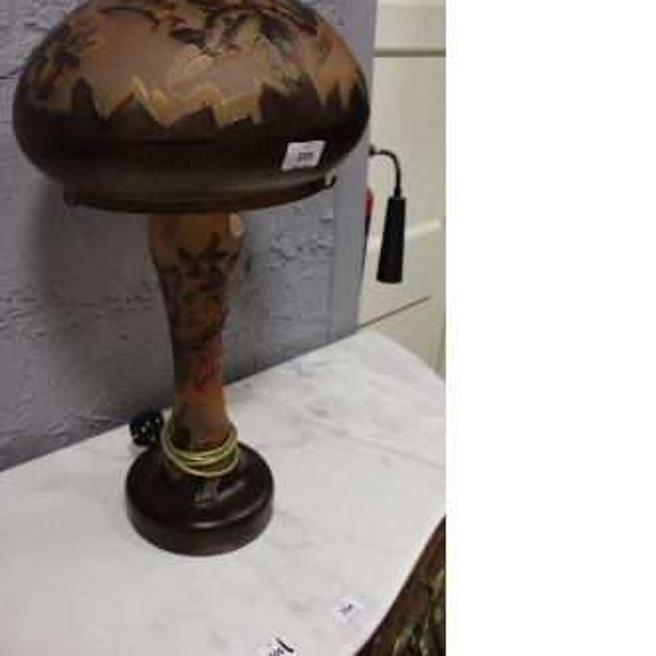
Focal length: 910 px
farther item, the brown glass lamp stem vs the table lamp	brown glass lamp stem
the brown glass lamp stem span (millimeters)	242
